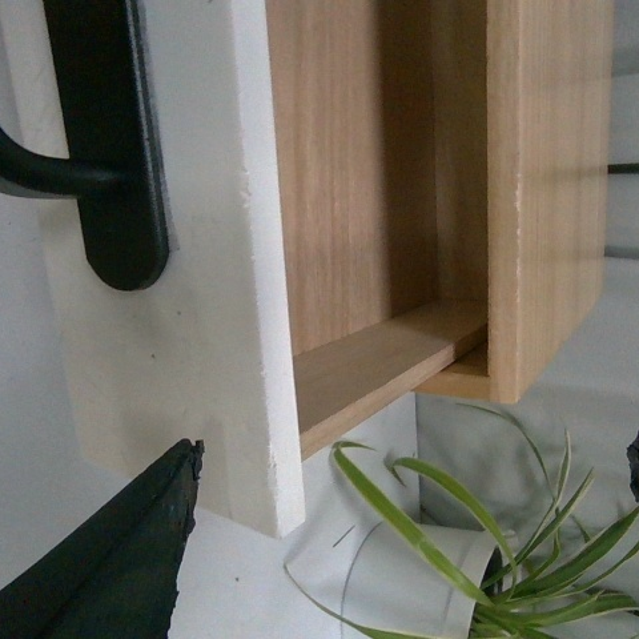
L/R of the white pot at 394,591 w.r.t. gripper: right
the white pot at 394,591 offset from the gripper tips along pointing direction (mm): 215
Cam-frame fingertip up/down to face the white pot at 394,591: down
